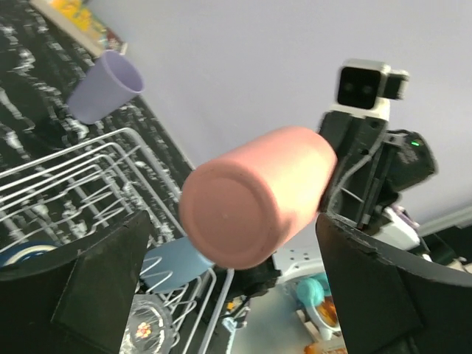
**Question:** How wide is the pink cup, so I know how far to open the claw in centimetres? No need to be exact.
**Answer:** ~6 centimeters

**Question:** the dish rack or the pink cup nearer to camera
**Answer:** the pink cup

